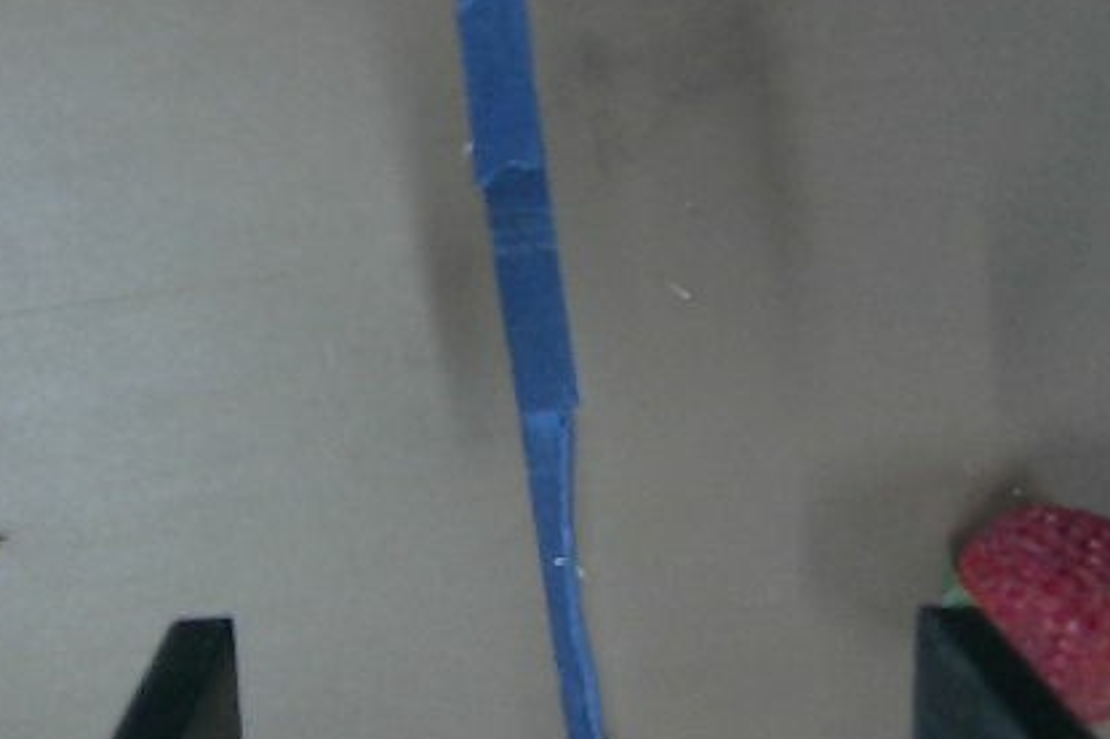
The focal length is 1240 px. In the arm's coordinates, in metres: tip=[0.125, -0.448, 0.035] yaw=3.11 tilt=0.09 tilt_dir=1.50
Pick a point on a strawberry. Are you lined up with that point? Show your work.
Strawberry: pixel (1103, 604)
Spot straight below the gripper: (554, 514)
Gap right in the picture ≈ 0.077 m
Gap up in the picture ≈ -0.004 m
Picture right, in the arm's axes = (cos(yaw), sin(yaw)) = (cos(3.11), sin(3.11)) = (-1.000, 0.032)
Picture up, in the arm's axes = (-sin(yaw), cos(yaw)) = (-0.032, -1.000)
Move = gap right · picture right + gap up · picture up = 0.077 · (-1.000, 0.032) + (-0.004) · (-0.032, -1.000) = (-0.077, 0.006) m
Goal = tip + move = (0.125, -0.448) + (-0.077, 0.006) = (0.048, -0.442) m
Length of the move = √((-0.077)² + 0.006²) = 0.077 m
Lined up (within 0.02 m)? 0.077 ≥ 0.02, so no
